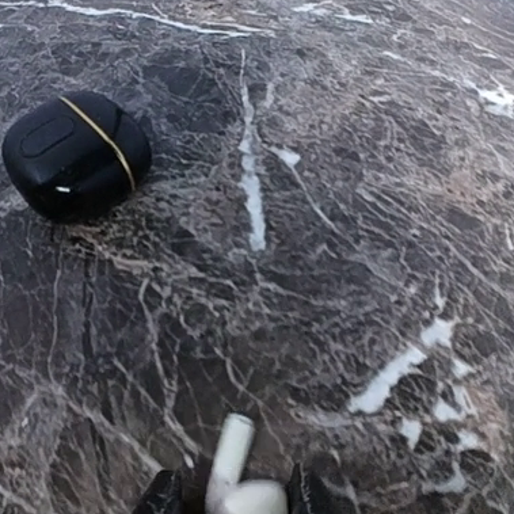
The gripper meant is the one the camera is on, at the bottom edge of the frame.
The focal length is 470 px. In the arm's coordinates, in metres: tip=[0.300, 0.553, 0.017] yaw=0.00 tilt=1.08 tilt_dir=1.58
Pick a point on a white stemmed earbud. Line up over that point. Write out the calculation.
White stemmed earbud: pixel (248, 511)
Going straight down, the gripper lands at: (235, 490)
Error right in the picture: about 0.003 m
Error up in the picture: about -0.005 m
Picture right, in the arm's axes = (cos(yaw), sin(yaw)) = (cos(0.00), sin(0.00)) = (1.000, 0.000)
Picture up, in the arm's axes = (-sin(yaw), cos(yaw)) = (0.000, 1.000)
Move = error right * picture right + error up * picture up = 0.003 * (1.000, 0.000) + (-0.005) * (0.000, 1.000) = (0.003, -0.005) m
Goal = tip + move = (0.300, 0.553) + (0.003, -0.005) = (0.303, 0.548) m
Distance to move = sqrt(0.003^2 + (-0.005)^2) = 0.006 m
Lined up before moving (within 0.02 m)? 0.006 < 0.02, so yes
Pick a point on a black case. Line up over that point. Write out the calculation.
Black case: pixel (76, 155)
Going straight down, the gripper lands at: (235, 490)
Error right in the picture: about -0.048 m
Error up in the picture: about 0.089 m
Picture right, in the arm's axes = (cos(yaw), sin(yaw)) = (cos(0.00), sin(0.00)) = (1.000, 0.000)
Picture up, in the arm's axes = (-sin(yaw), cos(yaw)) = (0.000, 1.000)
Move = error right * picture right + error up * picture up = -0.048 * (1.000, 0.000) + 0.089 * (0.000, 1.000) = (-0.048, 0.089) m
Goal = tip + move = (0.300, 0.553) + (-0.048, 0.089) = (0.252, 0.642) m
Distance to move = sqrt((-0.048)^2 + 0.089^2) = 0.101 m
Lined up before moving (within 0.02 m)? 0.101 >= 0.02, so no
